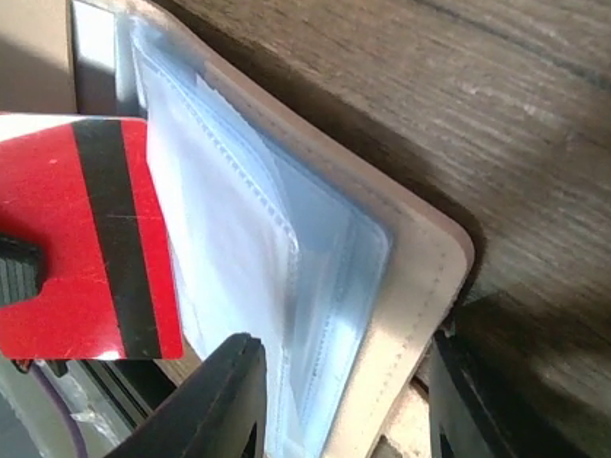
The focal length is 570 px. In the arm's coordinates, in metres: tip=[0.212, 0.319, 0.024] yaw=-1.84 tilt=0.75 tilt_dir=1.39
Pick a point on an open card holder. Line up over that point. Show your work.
Open card holder: pixel (423, 266)
Going straight down, the gripper lands at: (380, 340)
Gap right in the picture: about 0.007 m
Gap up in the picture: about 0.021 m
Picture right, in the arm's axes = (cos(yaw), sin(yaw)) = (cos(-1.84), sin(-1.84)) = (-0.266, -0.964)
Picture up, in the arm's axes = (-sin(yaw), cos(yaw)) = (0.964, -0.266)
Move = gap right * picture right + gap up * picture up = 0.007 * (-0.266, -0.964) + 0.021 * (0.964, -0.266) = (0.018, -0.012) m
New position = tip + move = (0.212, 0.319) + (0.018, -0.012) = (0.230, 0.307) m
Distance to move = sqrt(0.018^2 + (-0.012)^2) = 0.022 m
Lined up already (within 0.02 m)? 0.022 >= 0.02, so no
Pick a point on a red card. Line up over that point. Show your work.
Red card: pixel (38, 235)
Going straight down, the gripper lands at: (380, 340)
Gap right in the picture: about -0.091 m
Gap up in the picture: about -0.009 m, ignoring height (the point only appears above the landing spot because of the viewpoint)
Picture right, in the arm's axes = (cos(yaw), sin(yaw)) = (cos(-1.84), sin(-1.84)) = (-0.266, -0.964)
Picture up, in the arm's axes = (-sin(yaw), cos(yaw)) = (0.964, -0.266)
Move = gap right * picture right + gap up * picture up = -0.091 * (-0.266, -0.964) + (-0.009) * (0.964, -0.266) = (0.016, 0.090) m
New position = tip + move = (0.212, 0.319) + (0.016, 0.090) = (0.228, 0.409) m
Distance to move = sqrt(0.016^2 + 0.090^2) = 0.091 m
Lined up already (within 0.02 m)? 0.091 >= 0.02, so no
